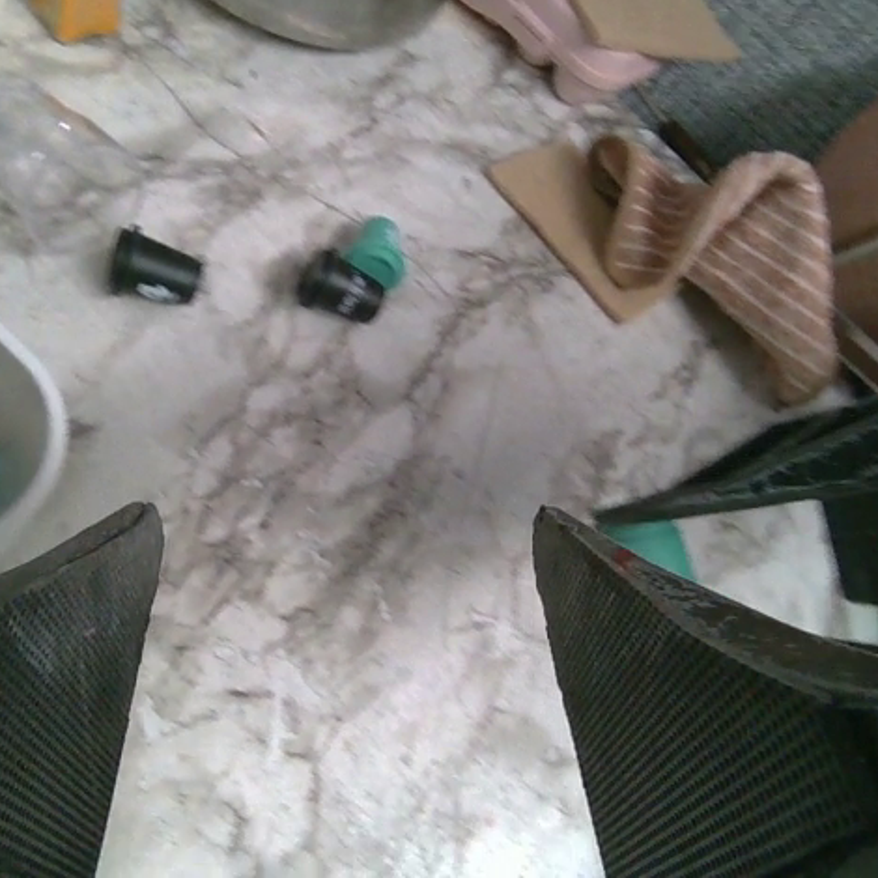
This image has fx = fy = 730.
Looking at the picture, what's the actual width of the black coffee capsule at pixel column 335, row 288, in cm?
Roughly 2.7 cm.
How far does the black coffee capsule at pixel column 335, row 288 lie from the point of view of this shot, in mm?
390 mm from the camera.
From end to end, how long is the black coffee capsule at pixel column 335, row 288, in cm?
4.6 cm end to end.
